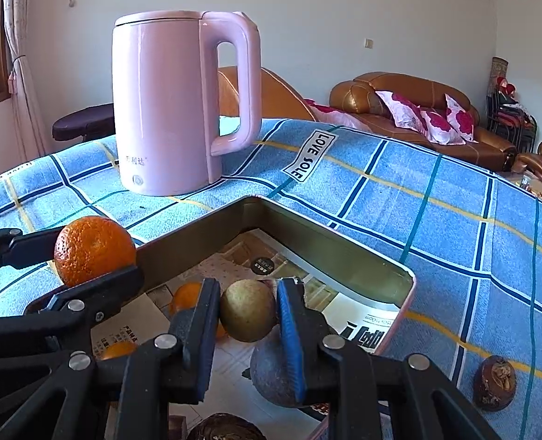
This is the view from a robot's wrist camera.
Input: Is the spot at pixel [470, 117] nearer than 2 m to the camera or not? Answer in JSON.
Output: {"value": false}
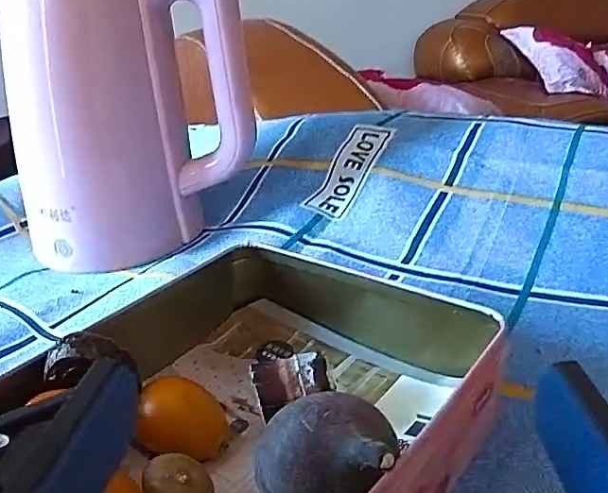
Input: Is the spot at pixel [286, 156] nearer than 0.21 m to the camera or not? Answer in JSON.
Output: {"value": false}
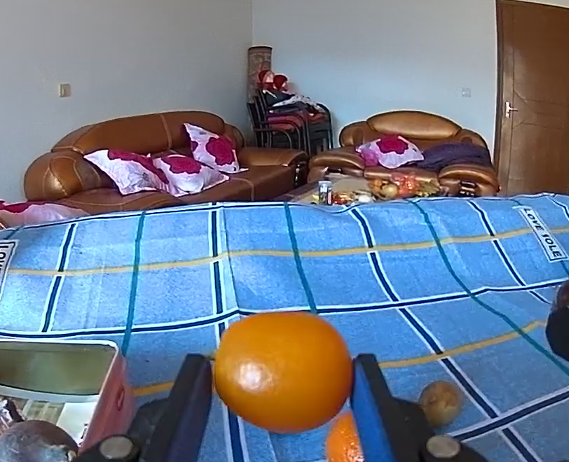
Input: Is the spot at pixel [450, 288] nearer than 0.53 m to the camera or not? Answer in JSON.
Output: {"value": true}
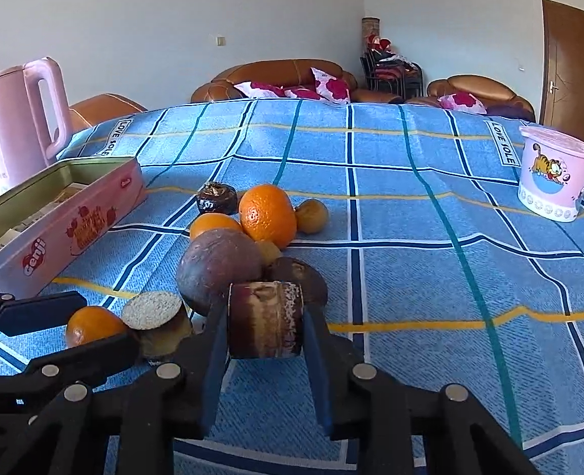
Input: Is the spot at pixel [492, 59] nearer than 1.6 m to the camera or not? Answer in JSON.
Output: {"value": false}
